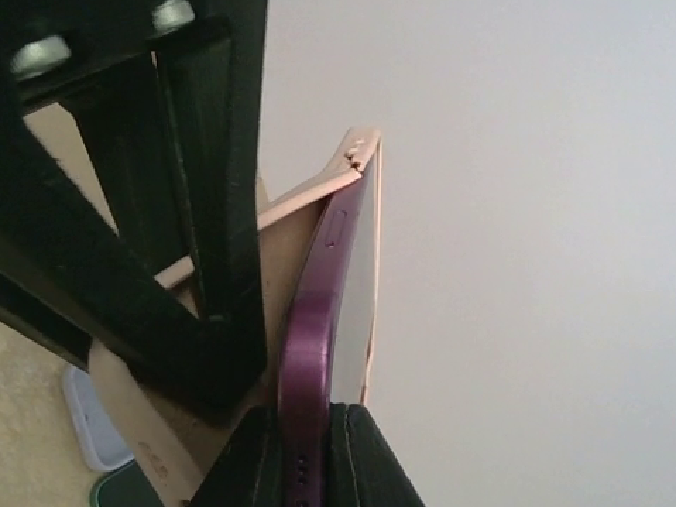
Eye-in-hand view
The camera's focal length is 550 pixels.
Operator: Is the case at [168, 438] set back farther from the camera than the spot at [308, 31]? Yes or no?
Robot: No
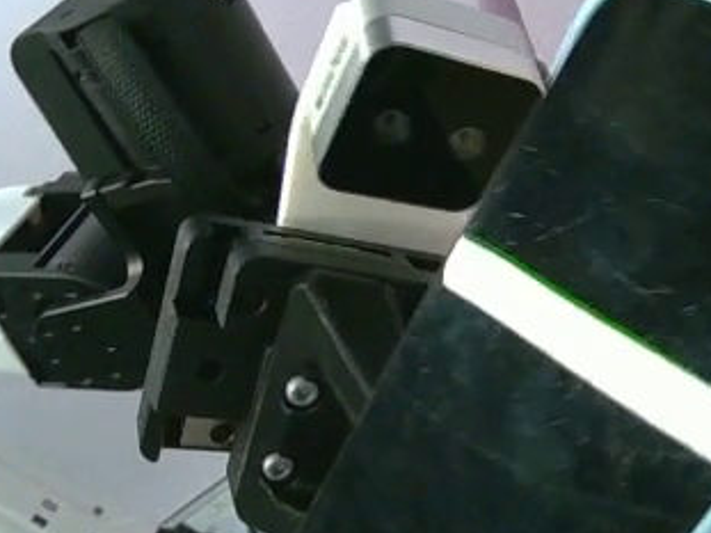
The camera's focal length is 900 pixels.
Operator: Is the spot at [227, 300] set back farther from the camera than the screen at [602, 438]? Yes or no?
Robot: Yes
